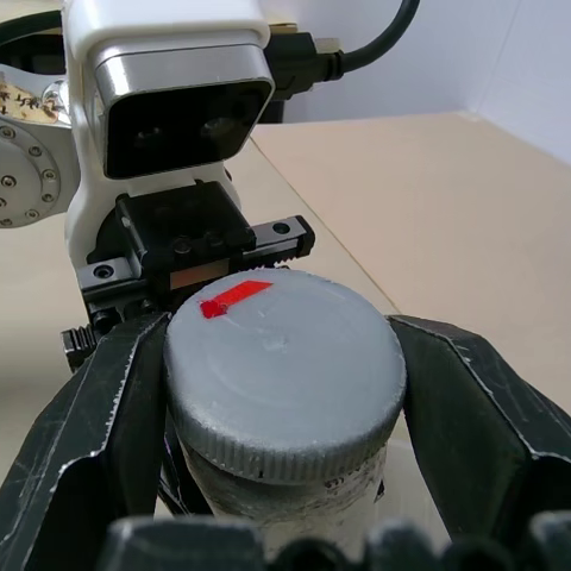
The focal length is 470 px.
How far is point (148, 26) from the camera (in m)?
0.101
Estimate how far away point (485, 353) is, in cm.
7.3
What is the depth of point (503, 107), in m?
0.710
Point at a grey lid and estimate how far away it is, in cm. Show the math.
Pixel: (283, 363)
Endpoints: (169, 375), (405, 375)
Apparent size = 405 − 169 = 236 px
Actual size ≈ 4.4 cm
Depth = focal length × actual size / apparent size = 470 × 4.4 / 236 = 8.8 cm
